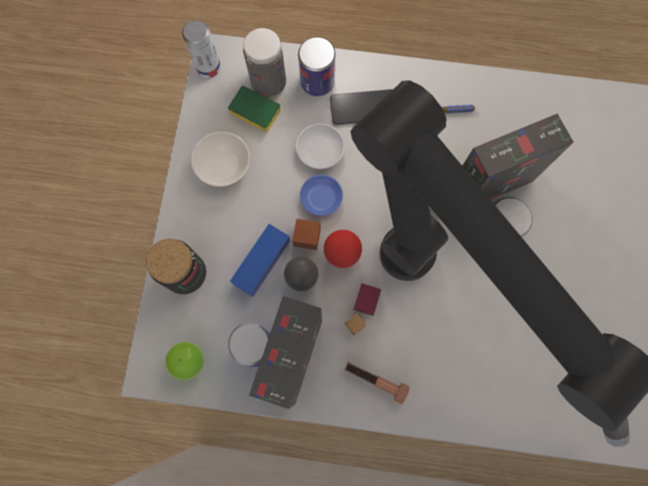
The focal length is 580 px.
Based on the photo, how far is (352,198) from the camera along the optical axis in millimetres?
1172

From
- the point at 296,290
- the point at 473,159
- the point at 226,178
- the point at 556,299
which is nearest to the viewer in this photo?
the point at 556,299

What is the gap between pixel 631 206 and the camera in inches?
45.88

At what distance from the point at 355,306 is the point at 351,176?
27.1 centimetres

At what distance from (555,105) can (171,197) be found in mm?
823

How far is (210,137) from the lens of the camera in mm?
1172

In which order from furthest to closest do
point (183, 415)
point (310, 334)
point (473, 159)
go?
point (183, 415), point (473, 159), point (310, 334)

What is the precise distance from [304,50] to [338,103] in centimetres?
13.7

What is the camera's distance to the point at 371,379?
1066 millimetres

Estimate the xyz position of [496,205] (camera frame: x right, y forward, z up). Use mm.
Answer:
(339, 1130, 74)

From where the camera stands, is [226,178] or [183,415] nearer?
[226,178]

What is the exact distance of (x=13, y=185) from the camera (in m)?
2.09

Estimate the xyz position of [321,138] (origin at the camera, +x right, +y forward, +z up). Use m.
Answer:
(-0.006, 1.198, 0.218)

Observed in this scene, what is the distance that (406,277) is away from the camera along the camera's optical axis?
1100mm

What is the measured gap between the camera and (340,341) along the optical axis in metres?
1.10

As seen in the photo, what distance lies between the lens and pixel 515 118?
1211 mm

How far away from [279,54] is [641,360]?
31.54 inches

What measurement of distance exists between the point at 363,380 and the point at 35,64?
1.88m

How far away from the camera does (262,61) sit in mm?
1091

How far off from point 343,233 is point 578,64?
1590 millimetres

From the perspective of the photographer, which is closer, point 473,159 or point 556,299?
point 556,299

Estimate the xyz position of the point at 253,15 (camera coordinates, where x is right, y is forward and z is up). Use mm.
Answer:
(-273, 2249, 885)

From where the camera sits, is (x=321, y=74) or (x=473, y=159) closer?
(x=473, y=159)
